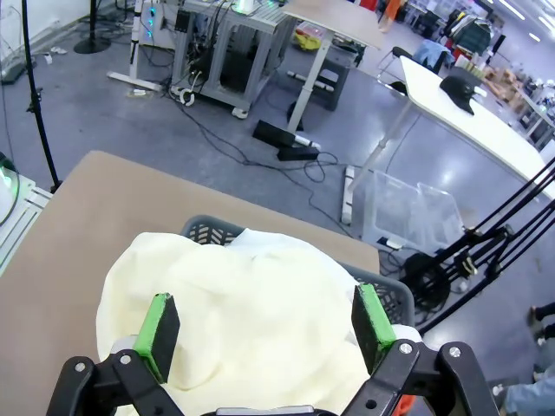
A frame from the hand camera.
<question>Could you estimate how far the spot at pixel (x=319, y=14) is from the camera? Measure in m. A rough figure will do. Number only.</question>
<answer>1.55</answer>
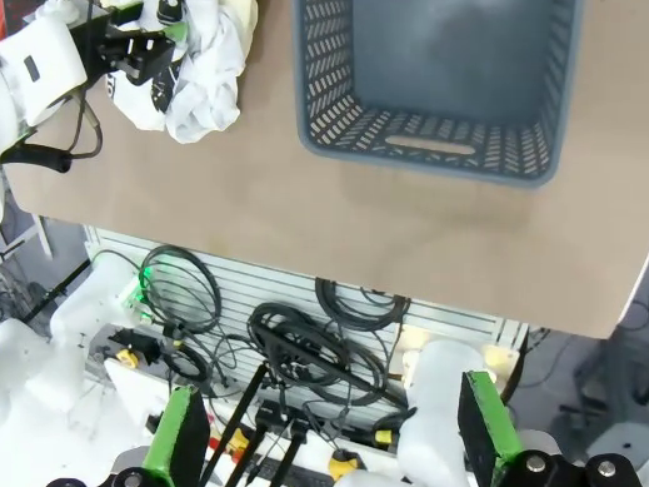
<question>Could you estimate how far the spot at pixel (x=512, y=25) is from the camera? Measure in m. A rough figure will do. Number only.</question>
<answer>0.38</answer>
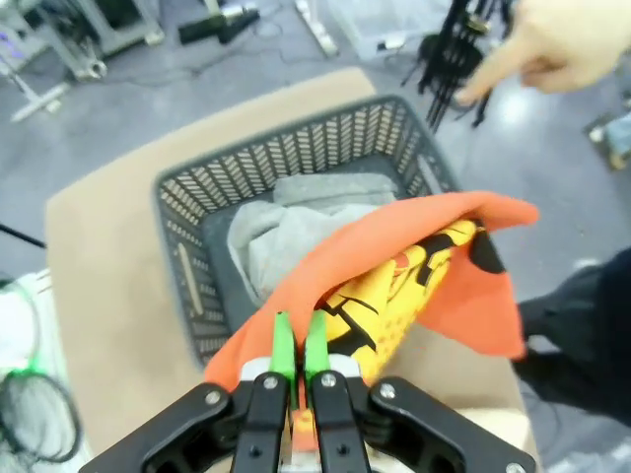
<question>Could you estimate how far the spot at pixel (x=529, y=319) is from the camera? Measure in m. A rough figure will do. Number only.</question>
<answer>0.83</answer>
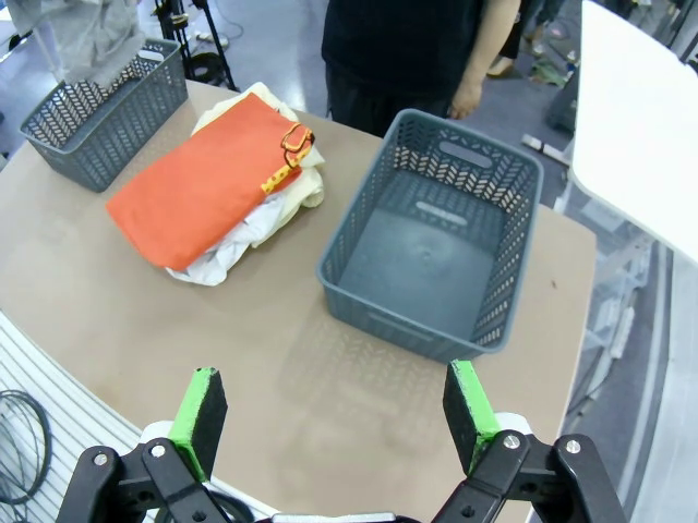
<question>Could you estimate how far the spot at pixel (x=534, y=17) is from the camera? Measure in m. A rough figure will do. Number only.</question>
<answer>2.16</answer>
